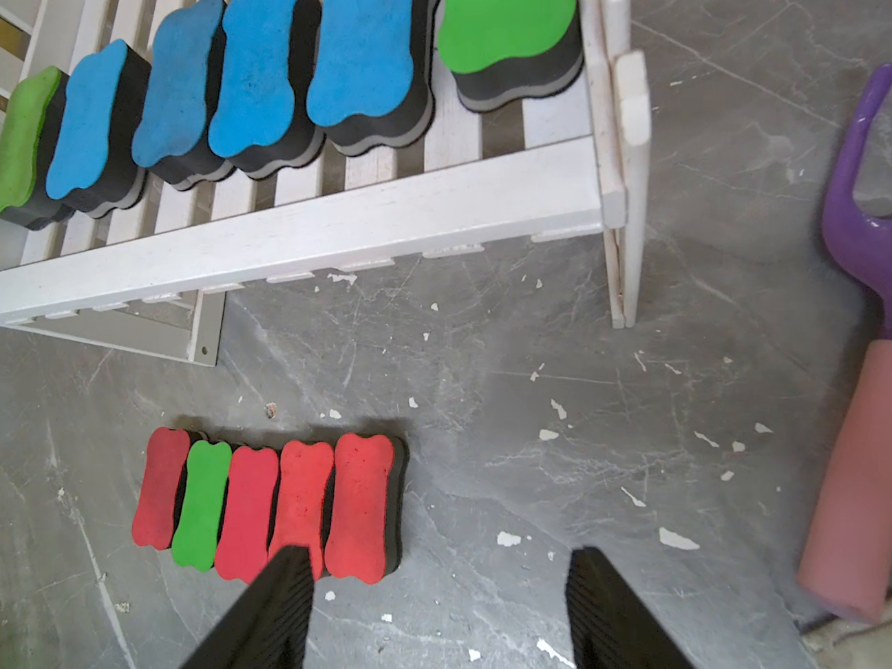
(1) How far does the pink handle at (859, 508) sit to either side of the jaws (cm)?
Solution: 16.5cm to the right
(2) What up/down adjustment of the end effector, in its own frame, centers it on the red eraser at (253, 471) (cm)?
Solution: 12.4cm down
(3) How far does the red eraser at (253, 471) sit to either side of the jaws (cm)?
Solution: 11.1cm to the left
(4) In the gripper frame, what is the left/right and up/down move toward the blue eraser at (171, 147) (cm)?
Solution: 10.0cm to the left, then 6.0cm up
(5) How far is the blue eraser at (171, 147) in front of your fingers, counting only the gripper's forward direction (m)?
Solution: 0.119m
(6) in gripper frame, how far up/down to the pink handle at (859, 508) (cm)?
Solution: 5.8cm down
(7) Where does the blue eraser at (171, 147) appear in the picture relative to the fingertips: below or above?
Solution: Above
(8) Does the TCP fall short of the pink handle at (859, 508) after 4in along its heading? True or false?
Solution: False
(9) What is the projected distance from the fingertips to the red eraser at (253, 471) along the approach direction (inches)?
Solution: 5.9in
